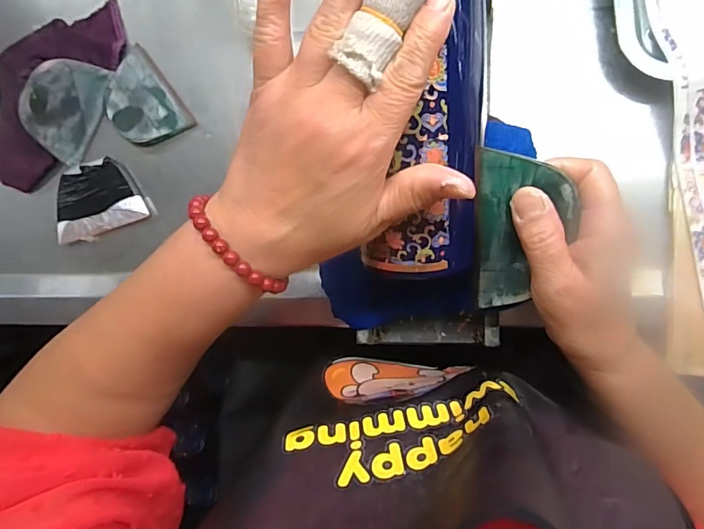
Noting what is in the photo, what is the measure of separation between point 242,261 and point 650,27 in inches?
12.68

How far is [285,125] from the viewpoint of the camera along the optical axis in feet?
0.725

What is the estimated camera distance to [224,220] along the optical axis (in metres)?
0.242

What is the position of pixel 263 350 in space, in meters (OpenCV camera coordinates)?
(-0.092, 0.091, 0.510)

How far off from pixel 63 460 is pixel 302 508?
0.135 m

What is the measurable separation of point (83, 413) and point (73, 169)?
238 mm

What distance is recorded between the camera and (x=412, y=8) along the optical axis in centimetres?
21.0

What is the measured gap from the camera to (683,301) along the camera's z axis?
1.042 ft

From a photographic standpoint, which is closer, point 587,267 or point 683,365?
point 587,267

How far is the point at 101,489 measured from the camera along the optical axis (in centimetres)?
27.4

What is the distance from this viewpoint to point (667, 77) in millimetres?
303

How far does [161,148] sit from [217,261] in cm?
22.6

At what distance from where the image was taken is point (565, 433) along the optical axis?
264mm

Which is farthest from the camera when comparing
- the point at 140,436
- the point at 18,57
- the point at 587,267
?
the point at 18,57

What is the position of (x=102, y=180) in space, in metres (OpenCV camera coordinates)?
(-0.212, -0.072, 0.427)

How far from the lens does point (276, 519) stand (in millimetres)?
240

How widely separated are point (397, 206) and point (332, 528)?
0.523 feet

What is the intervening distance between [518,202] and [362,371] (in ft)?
0.661

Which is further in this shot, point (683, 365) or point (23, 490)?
point (683, 365)

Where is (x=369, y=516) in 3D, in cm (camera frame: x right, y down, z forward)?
(0.9, 12.3, 23.2)

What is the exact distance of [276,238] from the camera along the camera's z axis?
235mm

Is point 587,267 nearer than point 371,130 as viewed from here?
No

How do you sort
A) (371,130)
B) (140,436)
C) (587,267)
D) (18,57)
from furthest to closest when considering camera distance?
(18,57) → (140,436) → (587,267) → (371,130)
